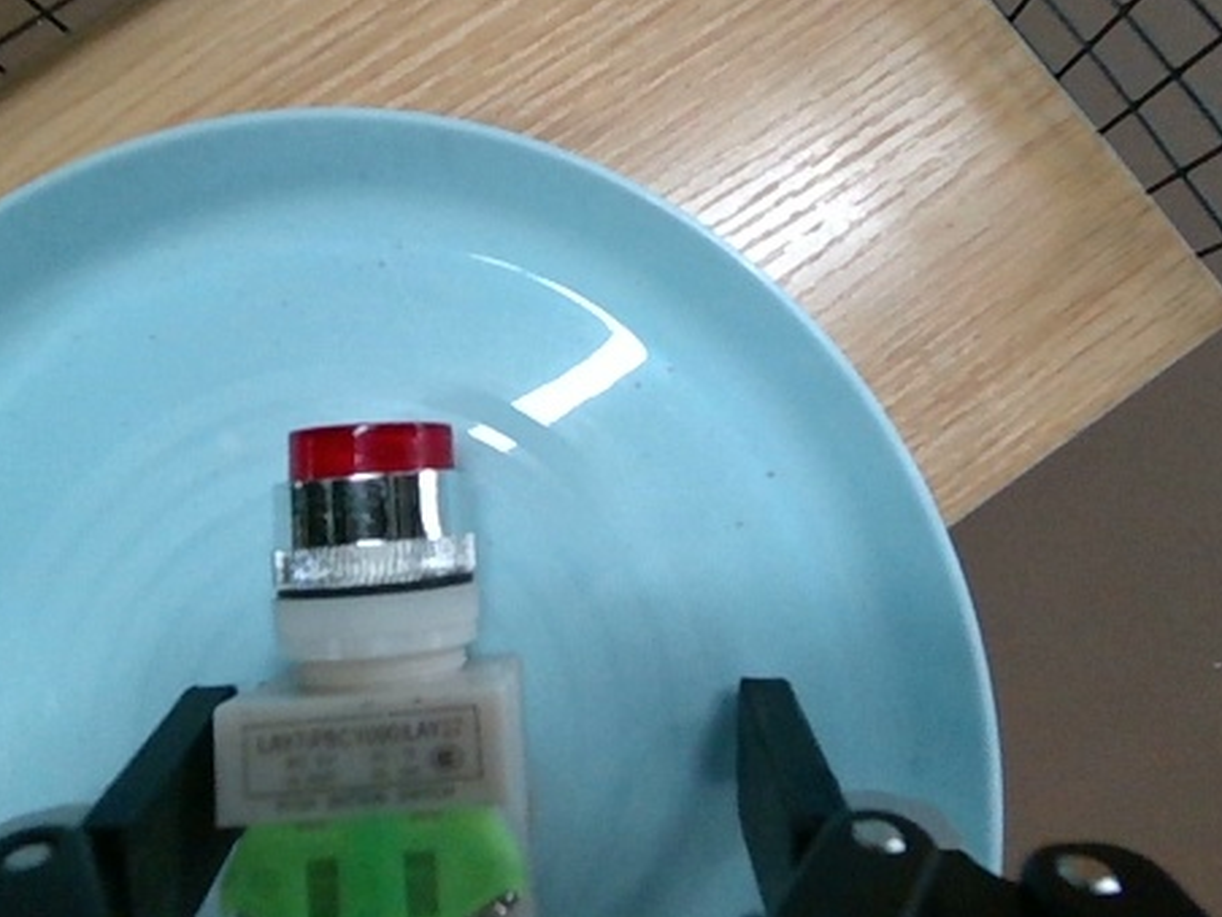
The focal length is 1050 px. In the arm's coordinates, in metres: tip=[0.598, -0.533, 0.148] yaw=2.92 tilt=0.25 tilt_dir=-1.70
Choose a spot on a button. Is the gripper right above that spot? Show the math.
Button: at (374, 588)
Spot straight below the gripper: (491, 721)
Gap right in the image ≈ -0.013 m
Gap up in the image ≈ 0.023 m
Image right, in the arm's axes = (cos(yaw), sin(yaw)) = (cos(2.92), sin(2.92)) = (-0.976, 0.220)
Image up, in the arm's axes = (-sin(yaw), cos(yaw)) = (-0.220, -0.976)
Move = gap right * image right + gap up * image up = -0.013 * (-0.976, 0.220) + 0.023 * (-0.220, -0.976) = (0.008, -0.025) m
Goal = tip + move = (0.598, -0.533) + (0.008, -0.025) = (0.606, -0.558) m
Length of the move = sqrt(0.008^2 + (-0.025)^2) = 0.026 m
Lined up (within 0.02 m)? 0.026 >= 0.02, so no
